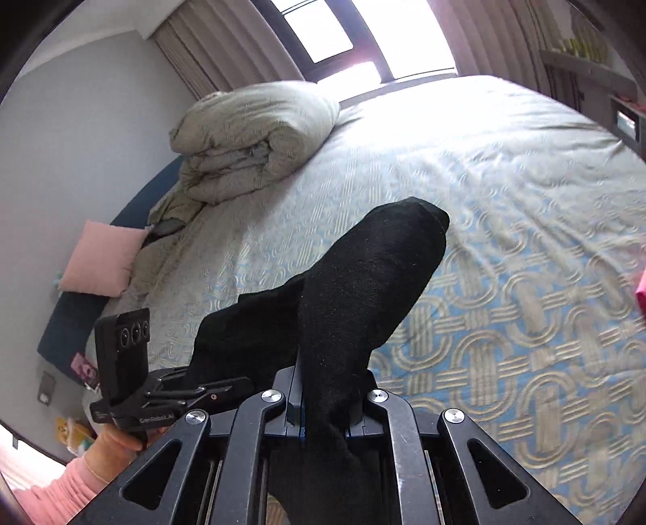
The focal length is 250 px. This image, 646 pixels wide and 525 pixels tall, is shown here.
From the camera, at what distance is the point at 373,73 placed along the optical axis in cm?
183.3

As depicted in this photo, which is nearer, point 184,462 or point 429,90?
point 184,462

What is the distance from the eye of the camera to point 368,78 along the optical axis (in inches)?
74.05

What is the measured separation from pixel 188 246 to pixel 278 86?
72.5cm

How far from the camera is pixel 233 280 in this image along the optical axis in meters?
0.50

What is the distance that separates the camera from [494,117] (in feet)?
1.51

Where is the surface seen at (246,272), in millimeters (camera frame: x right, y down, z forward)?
(-161, -23, 494)

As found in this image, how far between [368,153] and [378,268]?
24.11 inches

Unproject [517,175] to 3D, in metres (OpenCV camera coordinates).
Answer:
(0.335, -0.188, 0.308)

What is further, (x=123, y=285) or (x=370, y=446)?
(x=123, y=285)

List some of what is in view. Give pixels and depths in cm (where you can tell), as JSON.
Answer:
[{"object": "pink pillow", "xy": [101, 259]}, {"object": "pants", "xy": [372, 263], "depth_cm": 11.4}, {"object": "folded grey duvet", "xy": [250, 137], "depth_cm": 69.7}]

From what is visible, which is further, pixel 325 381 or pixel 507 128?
pixel 507 128

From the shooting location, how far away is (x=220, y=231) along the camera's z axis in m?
0.74

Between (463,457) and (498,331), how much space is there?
0.20 m

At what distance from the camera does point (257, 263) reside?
1.625 feet

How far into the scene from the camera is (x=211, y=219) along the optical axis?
34.36 inches

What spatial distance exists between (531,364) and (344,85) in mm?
2771

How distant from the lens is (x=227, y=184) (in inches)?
33.83
